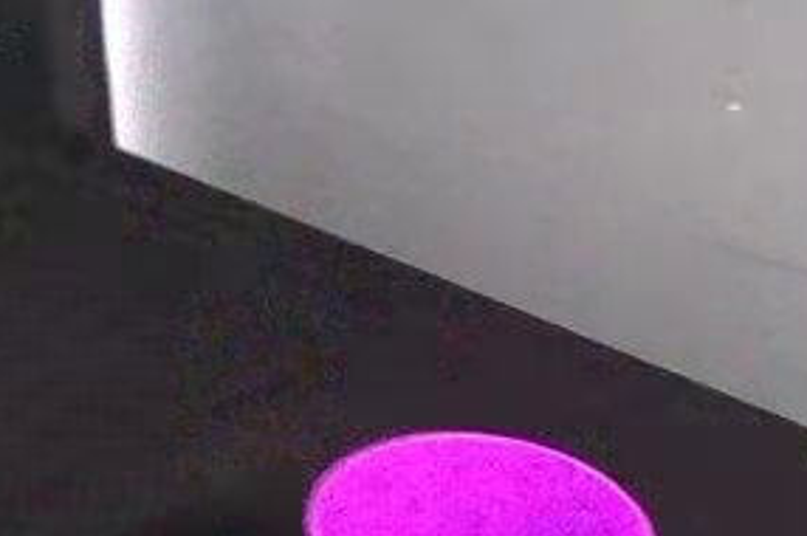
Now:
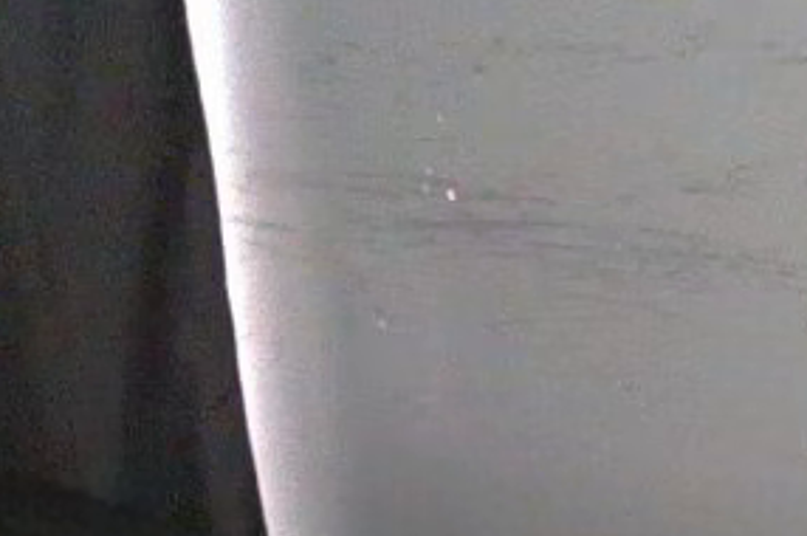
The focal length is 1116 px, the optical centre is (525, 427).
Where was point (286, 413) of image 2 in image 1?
[148, 38]
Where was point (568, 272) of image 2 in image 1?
out of view
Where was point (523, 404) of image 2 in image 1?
[414, 53]
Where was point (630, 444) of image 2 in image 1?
[523, 109]
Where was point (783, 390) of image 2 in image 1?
[693, 65]
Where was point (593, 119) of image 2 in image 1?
out of view
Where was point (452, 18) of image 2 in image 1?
out of view
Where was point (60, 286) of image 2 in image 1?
out of view
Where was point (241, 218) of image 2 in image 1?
out of view
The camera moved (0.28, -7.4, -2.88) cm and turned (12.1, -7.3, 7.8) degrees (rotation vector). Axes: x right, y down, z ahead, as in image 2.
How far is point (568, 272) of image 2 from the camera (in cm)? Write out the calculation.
Match in image 1: out of view, so can't triangulate
Depth by eye ≈ 83.4 cm
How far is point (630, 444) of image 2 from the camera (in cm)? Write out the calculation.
Match in image 1: (523, 109)
Lens distortion: small
Corrected for the turn = (523, 109) rotated by (-12.1, 7.3, -7.8) degrees = (637, 345)
Shift in y = 345 - 444 = -99 px
Pixels from centre = 345 - 427 = -82 px
Depth = (focal length · move down - pixels from centre · move ahead) / shift = (1116 · (-7.4) - (-82) · (-2.88)) / (-99) = (-8258.4 - 236.16) / (-99) = -8494.56 / (-99) = 85.8 cm
